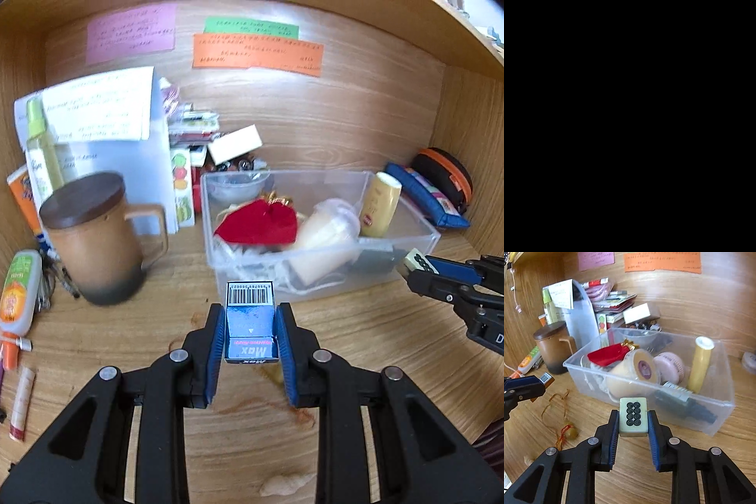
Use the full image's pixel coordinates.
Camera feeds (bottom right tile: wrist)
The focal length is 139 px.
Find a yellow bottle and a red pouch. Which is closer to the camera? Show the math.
Yellow bottle: pixel (700, 364), depth ≈ 16.6 cm
Red pouch: pixel (609, 354), depth ≈ 25.2 cm
Compare the depths: 16.6 < 25.2
Closer: yellow bottle
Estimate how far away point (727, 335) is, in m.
0.29
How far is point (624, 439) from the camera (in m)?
0.19
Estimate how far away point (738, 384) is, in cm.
24.1
